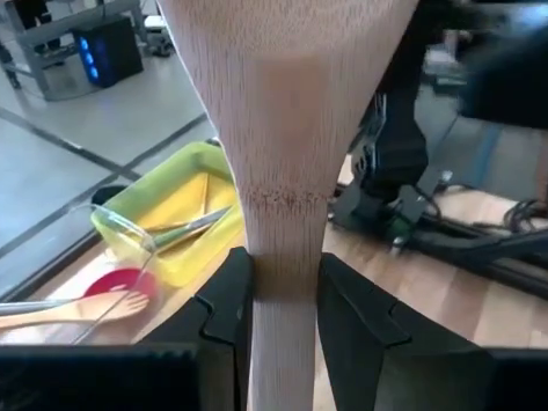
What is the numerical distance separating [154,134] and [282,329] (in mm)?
2600

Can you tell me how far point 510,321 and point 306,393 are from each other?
18.40 inches

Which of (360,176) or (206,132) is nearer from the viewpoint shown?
(360,176)

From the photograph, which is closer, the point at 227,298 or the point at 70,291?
the point at 227,298

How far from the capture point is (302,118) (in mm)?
86

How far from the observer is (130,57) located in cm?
300.1

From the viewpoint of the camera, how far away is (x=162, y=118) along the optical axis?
266.8 centimetres

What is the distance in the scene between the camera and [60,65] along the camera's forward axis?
320.2 cm

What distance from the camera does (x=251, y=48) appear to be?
0.080 m

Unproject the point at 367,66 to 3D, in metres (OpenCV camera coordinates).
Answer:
(0.021, -0.032, 0.087)

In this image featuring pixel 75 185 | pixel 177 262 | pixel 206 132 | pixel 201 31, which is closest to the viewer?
pixel 201 31

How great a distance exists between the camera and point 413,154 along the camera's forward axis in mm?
509

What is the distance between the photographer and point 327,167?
9.2 cm

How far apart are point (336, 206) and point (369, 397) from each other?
1.830 feet

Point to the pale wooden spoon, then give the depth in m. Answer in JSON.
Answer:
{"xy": [282, 126], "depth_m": 0.086}

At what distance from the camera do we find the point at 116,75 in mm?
2982

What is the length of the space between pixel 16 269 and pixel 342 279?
2050mm

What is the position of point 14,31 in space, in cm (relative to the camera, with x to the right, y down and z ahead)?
(-181.2, -121.5, 248.0)
